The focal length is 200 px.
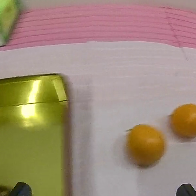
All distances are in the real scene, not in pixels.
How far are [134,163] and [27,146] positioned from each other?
115 mm

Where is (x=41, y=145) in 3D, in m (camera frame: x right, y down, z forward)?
(-0.061, 0.049, 0.203)

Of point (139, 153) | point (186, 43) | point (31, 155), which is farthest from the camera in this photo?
point (186, 43)

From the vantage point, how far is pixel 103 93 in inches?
9.66

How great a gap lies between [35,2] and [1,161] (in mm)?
345

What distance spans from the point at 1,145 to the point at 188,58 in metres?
0.29

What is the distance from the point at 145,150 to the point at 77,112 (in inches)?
3.67

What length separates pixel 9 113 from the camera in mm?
230

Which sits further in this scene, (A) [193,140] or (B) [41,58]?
(B) [41,58]

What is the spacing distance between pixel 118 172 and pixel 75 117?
7.9 centimetres

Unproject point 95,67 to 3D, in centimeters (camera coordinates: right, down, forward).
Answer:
(-0.4, -4.2, 27.6)

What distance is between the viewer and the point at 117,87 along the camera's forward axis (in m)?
0.25

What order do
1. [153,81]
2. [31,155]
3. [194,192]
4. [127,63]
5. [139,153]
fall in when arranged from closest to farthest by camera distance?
1. [194,192]
2. [139,153]
3. [31,155]
4. [153,81]
5. [127,63]

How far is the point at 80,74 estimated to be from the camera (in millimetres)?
269

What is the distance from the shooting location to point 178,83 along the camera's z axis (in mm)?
256

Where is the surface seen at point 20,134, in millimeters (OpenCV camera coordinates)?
(-87, 39, 212)

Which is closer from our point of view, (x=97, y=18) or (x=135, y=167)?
(x=135, y=167)

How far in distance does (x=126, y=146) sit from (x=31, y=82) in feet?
0.40

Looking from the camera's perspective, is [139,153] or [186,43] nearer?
[139,153]

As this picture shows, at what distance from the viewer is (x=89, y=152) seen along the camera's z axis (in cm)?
19.8

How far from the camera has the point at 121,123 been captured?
0.22 meters

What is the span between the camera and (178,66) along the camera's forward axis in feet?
0.91

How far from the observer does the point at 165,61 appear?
284 millimetres
